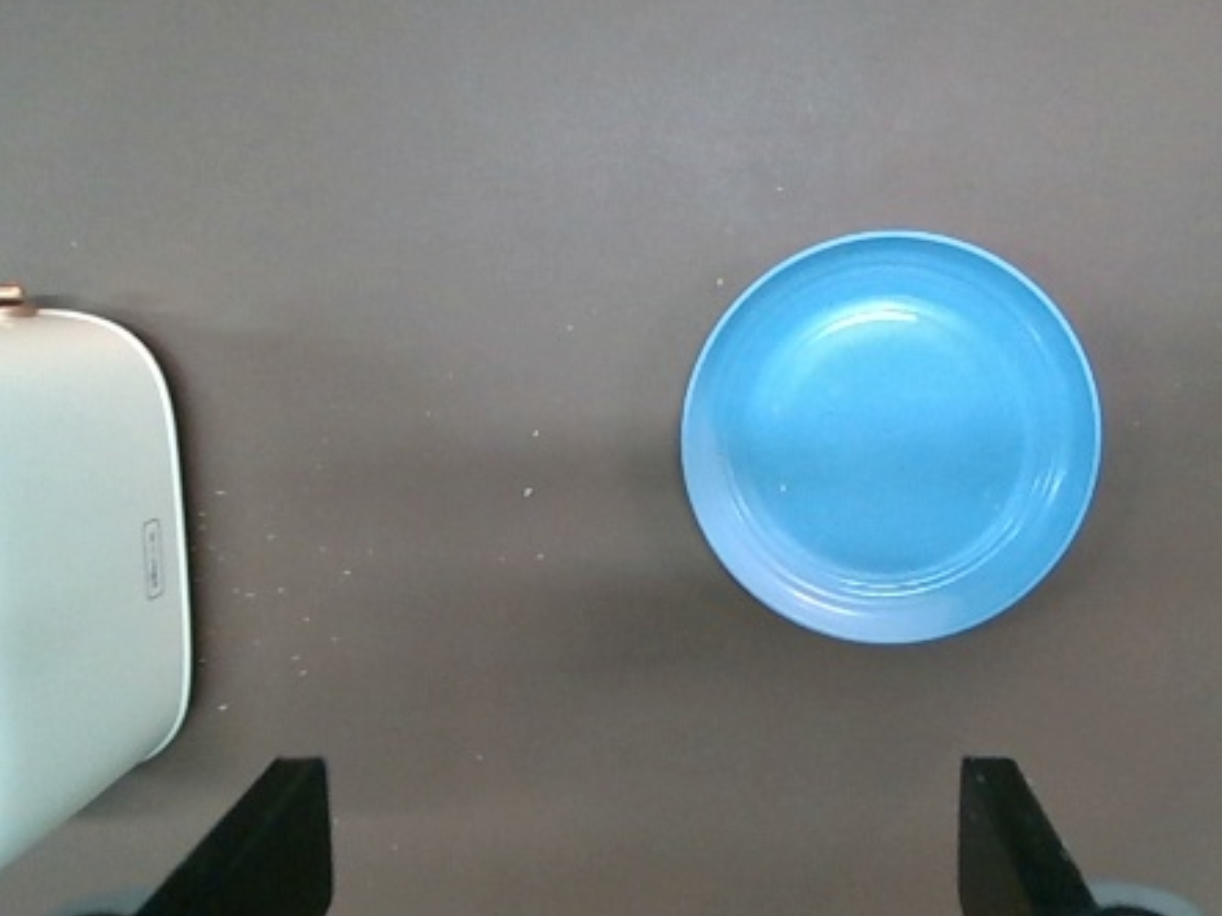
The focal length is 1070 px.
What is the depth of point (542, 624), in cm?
54.5
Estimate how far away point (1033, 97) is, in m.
0.512
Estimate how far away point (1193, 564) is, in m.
0.534
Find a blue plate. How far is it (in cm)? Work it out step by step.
Position in the image: (892, 398)
Opposite edges: (682, 437), (1099, 437)
Span in pixels = 1099 − 682 = 417 px
Actual span ≈ 19.8 cm
Distance = focal length × actual span / span in pixels = 1070 × 19.8 / 417 = 50.8 cm
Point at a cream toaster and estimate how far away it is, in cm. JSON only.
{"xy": [4, 522], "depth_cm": 40.3}
